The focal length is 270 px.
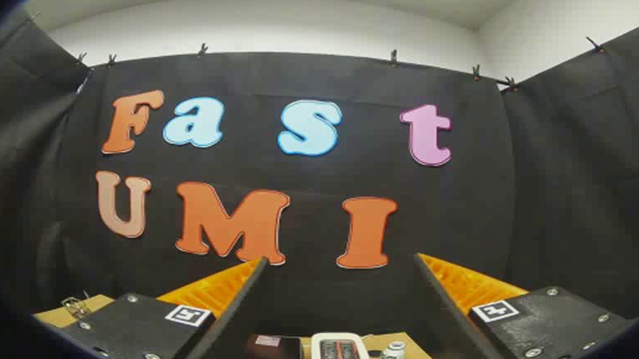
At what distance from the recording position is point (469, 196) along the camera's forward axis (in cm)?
87.2

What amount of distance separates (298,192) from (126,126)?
2.466ft

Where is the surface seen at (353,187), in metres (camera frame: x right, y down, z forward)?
(0.106, 0.030, 0.848)

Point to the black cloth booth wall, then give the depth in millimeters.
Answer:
(301,188), 837 millimeters

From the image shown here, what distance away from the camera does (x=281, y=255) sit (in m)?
0.799

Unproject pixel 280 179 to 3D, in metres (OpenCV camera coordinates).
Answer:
(-0.122, 0.001, 0.840)

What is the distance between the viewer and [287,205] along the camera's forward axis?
82.4cm

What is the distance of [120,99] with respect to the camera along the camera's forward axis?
863mm

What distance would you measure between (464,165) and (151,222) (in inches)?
44.72

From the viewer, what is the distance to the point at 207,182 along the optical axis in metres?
0.827

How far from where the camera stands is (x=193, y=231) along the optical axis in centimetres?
79.3

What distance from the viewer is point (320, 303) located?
0.782m

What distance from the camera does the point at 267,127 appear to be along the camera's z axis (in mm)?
866

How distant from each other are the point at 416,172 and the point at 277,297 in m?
0.657

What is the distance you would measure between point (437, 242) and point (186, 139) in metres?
0.942

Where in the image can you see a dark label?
(343, 353)
